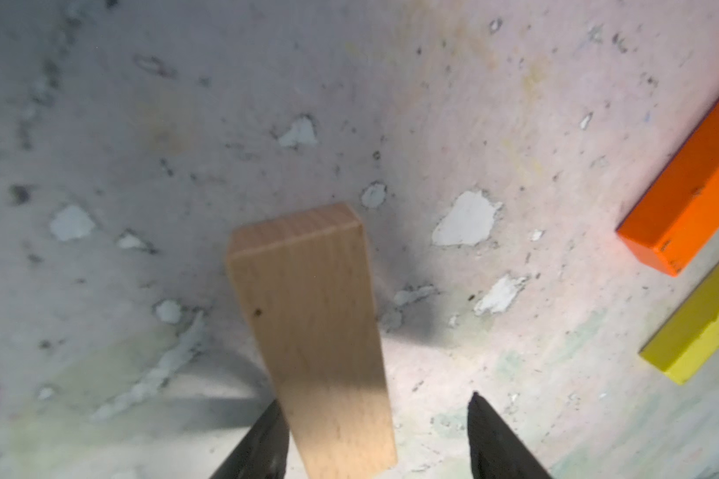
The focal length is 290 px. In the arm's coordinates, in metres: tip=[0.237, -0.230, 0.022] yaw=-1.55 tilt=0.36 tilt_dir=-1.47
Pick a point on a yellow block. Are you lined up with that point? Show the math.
Yellow block: at (700, 317)
Spot straight below the gripper: (369, 380)
Error right in the image ≈ 0.174 m
Error up in the image ≈ -0.015 m, ignoring height (the point only appears above the landing spot because of the viewpoint)
Image right, in the arm's axes = (cos(yaw), sin(yaw)) = (cos(-1.55), sin(-1.55)) = (0.021, -1.000)
Image up, in the arm's axes = (-sin(yaw), cos(yaw)) = (1.000, 0.021)
Move = error right · image right + error up · image up = 0.174 · (0.021, -1.000) + (-0.015) · (1.000, 0.021) = (-0.011, -0.174) m
New position = tip + move = (0.237, -0.230) + (-0.011, -0.174) = (0.226, -0.404) m
Length of the move = √((-0.011)² + (-0.174)²) = 0.174 m
Lined up (within 0.02 m)? 0.174 ≥ 0.02, so no
